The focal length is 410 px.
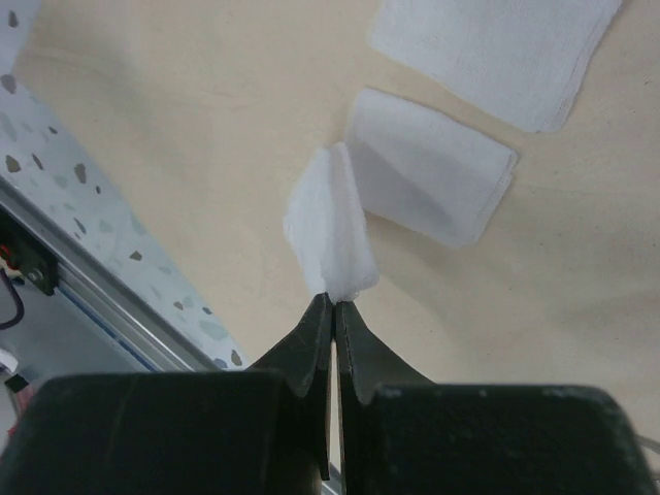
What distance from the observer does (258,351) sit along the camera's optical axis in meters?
0.298

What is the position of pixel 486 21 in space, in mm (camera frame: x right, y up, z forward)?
(47, 73, 126)

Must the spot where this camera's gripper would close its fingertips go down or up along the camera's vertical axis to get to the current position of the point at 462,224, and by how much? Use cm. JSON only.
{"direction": "up", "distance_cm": 3.0}

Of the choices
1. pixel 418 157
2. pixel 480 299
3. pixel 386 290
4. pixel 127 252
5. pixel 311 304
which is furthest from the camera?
pixel 127 252

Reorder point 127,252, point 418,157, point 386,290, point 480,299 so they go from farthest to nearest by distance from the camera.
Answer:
point 127,252 > point 386,290 > point 480,299 > point 418,157

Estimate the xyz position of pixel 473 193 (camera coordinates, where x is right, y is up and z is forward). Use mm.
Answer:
(53, 24, 157)

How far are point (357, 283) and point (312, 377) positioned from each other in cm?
6.9

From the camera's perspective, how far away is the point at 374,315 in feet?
0.722

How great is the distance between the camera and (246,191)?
0.714ft

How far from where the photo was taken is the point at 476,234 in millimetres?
166

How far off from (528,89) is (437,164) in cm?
4.1

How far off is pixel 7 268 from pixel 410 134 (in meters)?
0.536

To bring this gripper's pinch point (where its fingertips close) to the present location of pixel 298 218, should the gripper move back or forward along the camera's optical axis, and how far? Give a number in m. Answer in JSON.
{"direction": "forward", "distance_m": 0.021}

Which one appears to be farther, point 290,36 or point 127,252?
point 127,252

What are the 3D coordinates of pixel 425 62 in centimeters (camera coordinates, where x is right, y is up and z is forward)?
(3.1, 6.7, 14.1)

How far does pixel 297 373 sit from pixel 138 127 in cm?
21.2

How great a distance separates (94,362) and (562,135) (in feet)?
1.788

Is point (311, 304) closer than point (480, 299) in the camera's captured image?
Yes

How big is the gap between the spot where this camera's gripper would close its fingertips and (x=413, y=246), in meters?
0.055

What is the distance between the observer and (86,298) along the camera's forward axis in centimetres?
41.1

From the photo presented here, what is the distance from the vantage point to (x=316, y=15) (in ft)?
0.500

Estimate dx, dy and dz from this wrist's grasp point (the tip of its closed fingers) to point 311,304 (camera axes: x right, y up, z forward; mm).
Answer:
(-7, 2, -18)

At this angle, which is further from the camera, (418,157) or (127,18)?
(127,18)

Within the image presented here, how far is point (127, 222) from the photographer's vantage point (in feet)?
0.984

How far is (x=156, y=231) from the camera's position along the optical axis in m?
0.280

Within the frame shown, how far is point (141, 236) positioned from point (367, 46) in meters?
0.228

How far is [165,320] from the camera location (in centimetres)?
36.0
